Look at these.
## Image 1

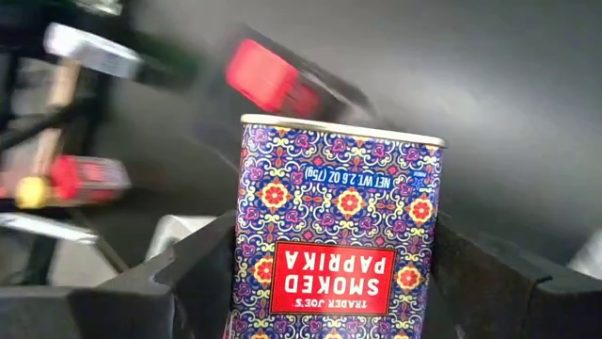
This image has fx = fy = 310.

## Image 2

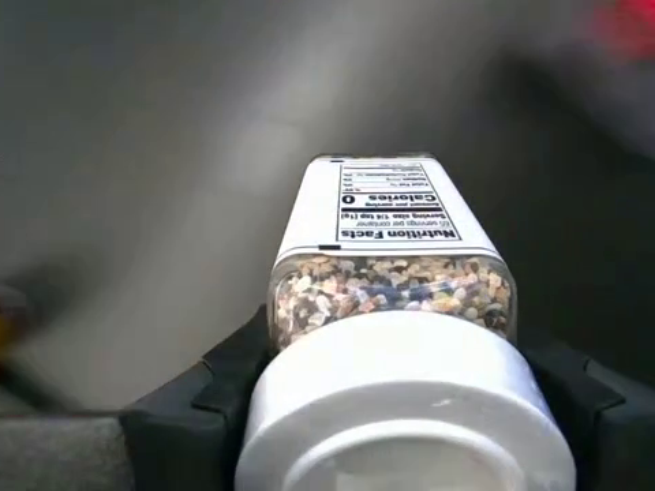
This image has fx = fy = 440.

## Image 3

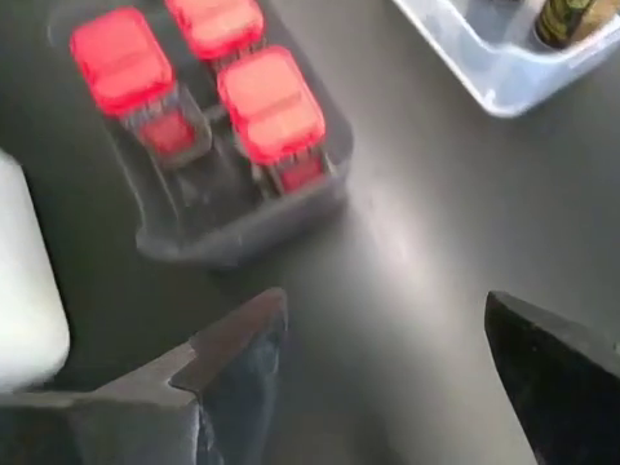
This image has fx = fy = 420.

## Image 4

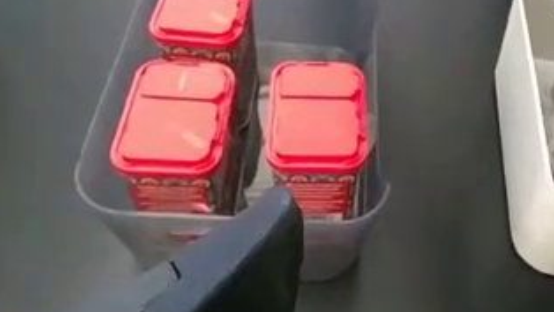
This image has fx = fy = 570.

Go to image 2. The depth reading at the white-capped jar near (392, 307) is 7.3 cm.
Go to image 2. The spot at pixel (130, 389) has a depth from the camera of 29.8 cm.
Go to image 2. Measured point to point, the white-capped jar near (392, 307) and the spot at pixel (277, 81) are 22.4 cm apart.
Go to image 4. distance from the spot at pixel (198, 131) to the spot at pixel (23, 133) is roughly 16.0 cm
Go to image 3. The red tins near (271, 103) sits 25.5 cm from the camera.
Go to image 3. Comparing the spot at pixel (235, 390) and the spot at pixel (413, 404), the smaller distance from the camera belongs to the spot at pixel (235, 390).
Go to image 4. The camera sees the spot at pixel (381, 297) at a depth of 32.0 cm.
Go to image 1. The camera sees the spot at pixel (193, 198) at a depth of 46.0 cm.
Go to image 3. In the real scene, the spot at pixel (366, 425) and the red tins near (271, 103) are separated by 21.7 cm, point to point.
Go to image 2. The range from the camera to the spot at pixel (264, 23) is 26.0 cm.
